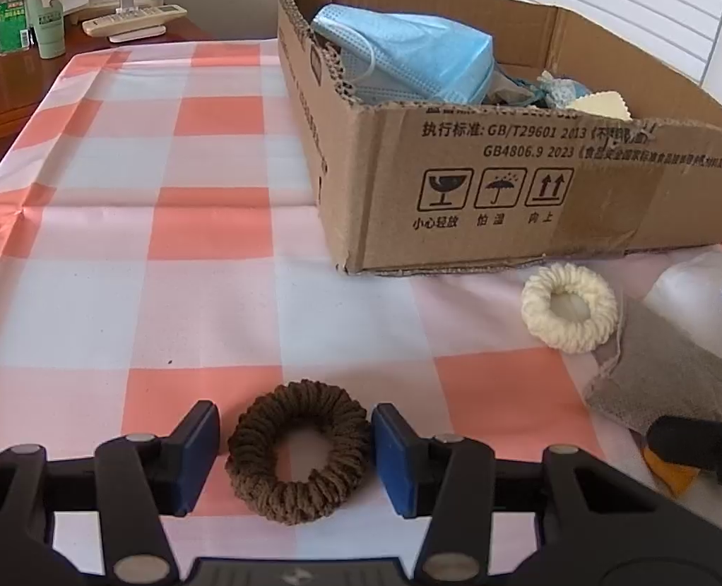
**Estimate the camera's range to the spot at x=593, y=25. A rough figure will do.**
~367mm

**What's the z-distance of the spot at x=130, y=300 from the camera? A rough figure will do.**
~195mm

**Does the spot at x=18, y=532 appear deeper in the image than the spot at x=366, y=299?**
no

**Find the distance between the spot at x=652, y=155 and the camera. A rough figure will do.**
~208mm

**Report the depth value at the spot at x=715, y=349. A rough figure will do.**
~210mm

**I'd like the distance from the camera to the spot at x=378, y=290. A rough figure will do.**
~218mm

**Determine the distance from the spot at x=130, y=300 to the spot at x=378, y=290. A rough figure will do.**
~101mm

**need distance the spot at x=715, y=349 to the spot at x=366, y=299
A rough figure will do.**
~171mm

